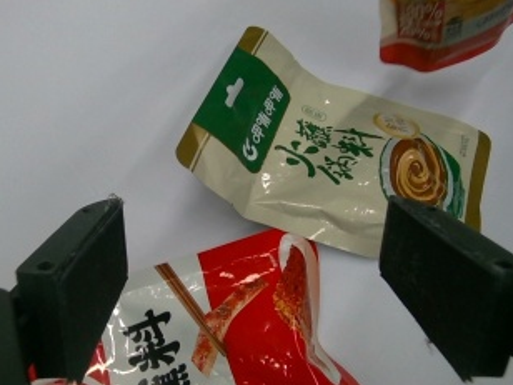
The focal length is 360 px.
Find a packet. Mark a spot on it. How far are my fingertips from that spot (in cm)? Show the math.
Where the fingertips would meet: at (247, 222), depth ≈ 11.4 cm
Packet: at (305, 149), depth ≈ 22.1 cm
Forward = object depth − fingertip depth = 22.1 − 11.4 = 10.7 cm
Right of the fingertips ≈ 4.5 cm
Down from the fingertips ≈ -3.8 cm
Total distance = √(forward² + right² + down²) = √(10.7² + 4.5² + (-3.8)²) = 12.2 cm
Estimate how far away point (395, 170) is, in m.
0.205
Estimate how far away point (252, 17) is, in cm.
28.7
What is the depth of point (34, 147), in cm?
23.6
